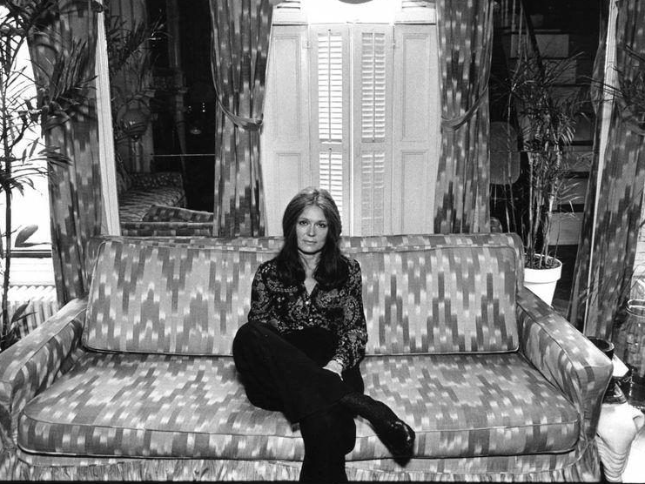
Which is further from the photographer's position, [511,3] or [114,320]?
[511,3]

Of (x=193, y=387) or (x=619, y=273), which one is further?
(x=619, y=273)

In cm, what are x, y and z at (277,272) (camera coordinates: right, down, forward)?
(-17, 12, 259)

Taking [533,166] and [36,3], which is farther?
[533,166]

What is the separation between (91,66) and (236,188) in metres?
0.86

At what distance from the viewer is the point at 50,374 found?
8.08 feet

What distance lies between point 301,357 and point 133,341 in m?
0.82

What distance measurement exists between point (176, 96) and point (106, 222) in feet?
2.30

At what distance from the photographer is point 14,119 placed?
9.17 feet

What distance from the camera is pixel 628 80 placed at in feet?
10.1

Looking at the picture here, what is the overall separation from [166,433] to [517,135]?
214cm

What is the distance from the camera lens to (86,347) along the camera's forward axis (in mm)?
2721

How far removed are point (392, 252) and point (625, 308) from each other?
1300 millimetres

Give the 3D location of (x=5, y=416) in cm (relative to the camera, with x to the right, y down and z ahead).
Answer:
(-106, 58, 227)

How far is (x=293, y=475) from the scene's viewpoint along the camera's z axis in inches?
91.8

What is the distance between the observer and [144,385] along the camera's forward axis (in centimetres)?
251

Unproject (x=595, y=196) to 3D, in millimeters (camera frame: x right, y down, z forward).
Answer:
(1348, -226, 3305)

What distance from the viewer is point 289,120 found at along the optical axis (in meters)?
3.28

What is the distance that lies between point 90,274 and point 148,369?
0.49 metres

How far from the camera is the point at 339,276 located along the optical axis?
2.56m

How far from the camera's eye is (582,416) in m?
2.31
